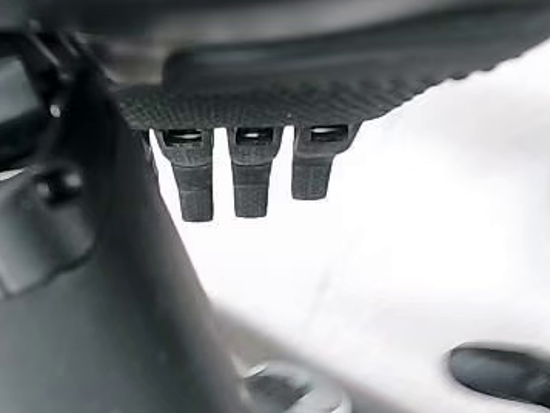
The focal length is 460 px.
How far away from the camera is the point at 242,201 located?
18.0cm

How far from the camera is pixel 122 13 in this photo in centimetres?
5.0

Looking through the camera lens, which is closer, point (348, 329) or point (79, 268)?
point (79, 268)

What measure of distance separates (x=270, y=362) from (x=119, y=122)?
625 mm

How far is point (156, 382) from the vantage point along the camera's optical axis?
6.7 centimetres

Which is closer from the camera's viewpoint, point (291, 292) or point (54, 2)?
point (54, 2)

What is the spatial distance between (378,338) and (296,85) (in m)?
0.612

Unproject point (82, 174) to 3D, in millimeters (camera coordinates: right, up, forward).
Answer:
(-24, 4, 54)

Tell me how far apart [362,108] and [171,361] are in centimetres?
5.2

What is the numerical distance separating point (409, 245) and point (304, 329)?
18.1cm

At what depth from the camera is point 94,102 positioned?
0.059 m

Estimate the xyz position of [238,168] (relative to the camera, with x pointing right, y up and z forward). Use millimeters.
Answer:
(-13, 12, 155)

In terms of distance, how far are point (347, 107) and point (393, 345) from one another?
60.0cm

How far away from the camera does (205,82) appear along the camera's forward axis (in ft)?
0.213

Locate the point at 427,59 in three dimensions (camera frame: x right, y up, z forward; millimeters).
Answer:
(18, 18, 64)

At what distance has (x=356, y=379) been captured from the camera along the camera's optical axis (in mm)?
643

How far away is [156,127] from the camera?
0.086 meters

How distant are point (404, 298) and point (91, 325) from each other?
0.608 metres

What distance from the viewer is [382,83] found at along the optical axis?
2.80 inches

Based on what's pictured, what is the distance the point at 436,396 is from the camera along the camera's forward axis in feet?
2.008

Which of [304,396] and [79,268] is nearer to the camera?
[79,268]
